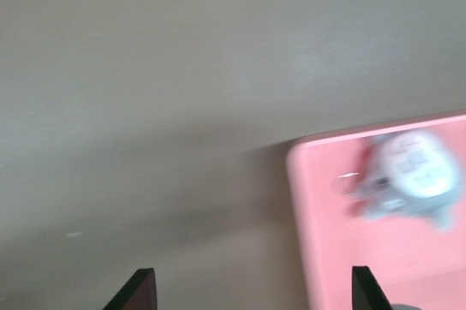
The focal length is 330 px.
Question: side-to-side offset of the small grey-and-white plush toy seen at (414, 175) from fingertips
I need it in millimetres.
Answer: 140 millimetres to the right

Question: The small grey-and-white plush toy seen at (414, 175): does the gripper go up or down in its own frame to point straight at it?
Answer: Up

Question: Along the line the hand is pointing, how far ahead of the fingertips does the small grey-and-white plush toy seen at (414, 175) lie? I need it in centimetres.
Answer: About 14.3 centimetres

